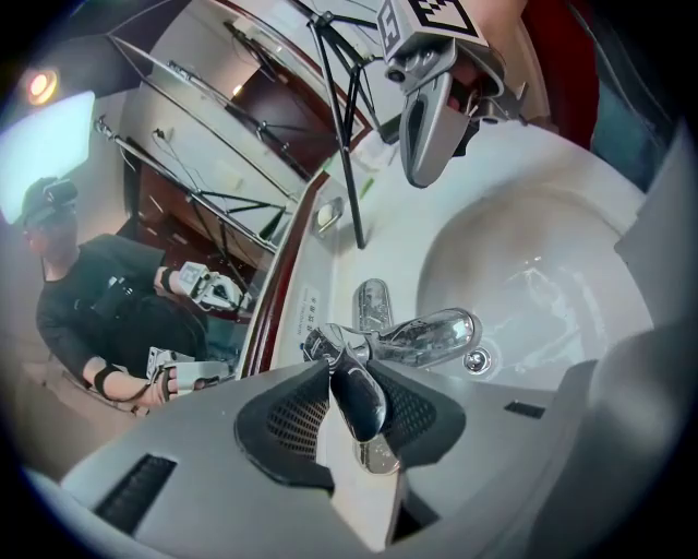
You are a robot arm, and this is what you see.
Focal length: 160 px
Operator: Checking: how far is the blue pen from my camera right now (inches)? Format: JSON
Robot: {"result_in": null}
Operator: what is distance of the spot at pixel column 269, row 281 to the camera
Report lengths in inches. Format: JSON
Robot: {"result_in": 9.3}
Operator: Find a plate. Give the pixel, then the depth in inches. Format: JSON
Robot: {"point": null, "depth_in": null}
